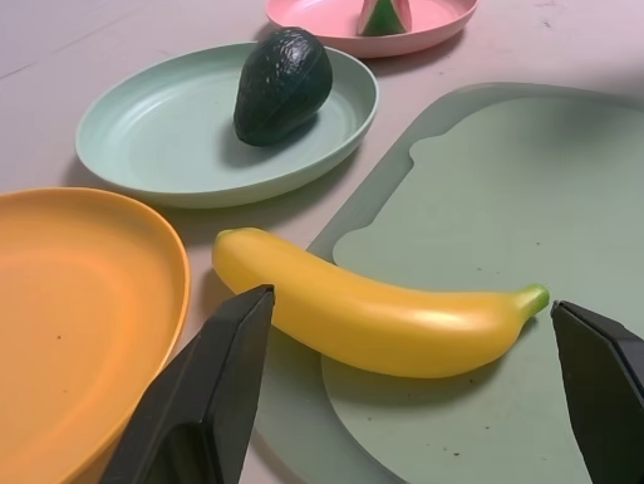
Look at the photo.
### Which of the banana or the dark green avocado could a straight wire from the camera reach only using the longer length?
the dark green avocado

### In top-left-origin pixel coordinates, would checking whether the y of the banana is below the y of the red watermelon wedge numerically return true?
no

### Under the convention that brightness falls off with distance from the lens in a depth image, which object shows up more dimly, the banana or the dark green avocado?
the dark green avocado

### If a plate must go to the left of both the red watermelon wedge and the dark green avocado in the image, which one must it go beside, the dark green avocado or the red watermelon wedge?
the dark green avocado

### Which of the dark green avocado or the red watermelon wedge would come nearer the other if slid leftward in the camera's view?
the red watermelon wedge

